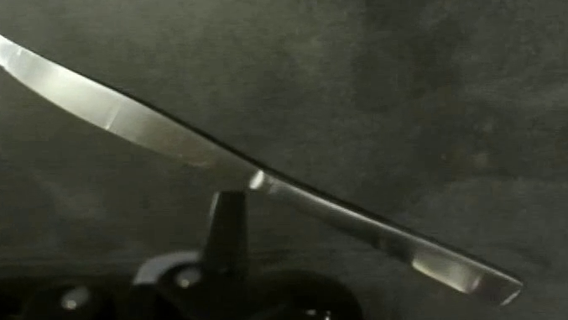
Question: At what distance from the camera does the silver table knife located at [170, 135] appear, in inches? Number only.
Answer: 8.9

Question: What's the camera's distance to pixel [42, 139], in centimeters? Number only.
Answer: 23.6

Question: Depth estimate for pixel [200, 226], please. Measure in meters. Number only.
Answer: 0.252

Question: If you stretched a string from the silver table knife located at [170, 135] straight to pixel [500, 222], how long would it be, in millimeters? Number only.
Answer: 127

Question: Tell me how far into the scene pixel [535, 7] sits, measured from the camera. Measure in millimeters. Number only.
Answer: 178

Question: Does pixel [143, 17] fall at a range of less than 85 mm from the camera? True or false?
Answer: false

